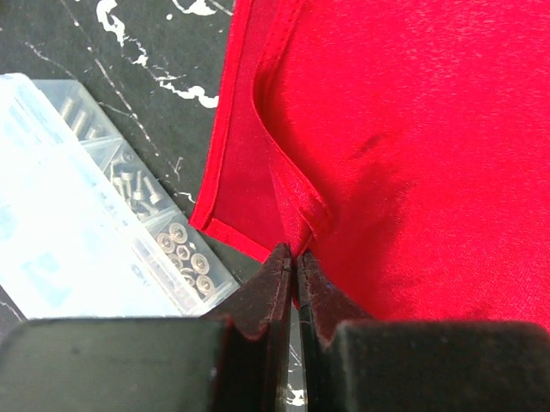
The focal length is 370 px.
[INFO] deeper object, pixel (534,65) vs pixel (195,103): pixel (195,103)
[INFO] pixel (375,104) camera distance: 143 mm
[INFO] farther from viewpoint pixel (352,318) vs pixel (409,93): pixel (409,93)
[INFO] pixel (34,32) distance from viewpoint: 227 mm
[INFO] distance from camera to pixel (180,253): 220 mm
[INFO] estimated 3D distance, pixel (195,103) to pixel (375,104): 91 mm
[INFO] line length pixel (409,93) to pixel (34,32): 220 mm
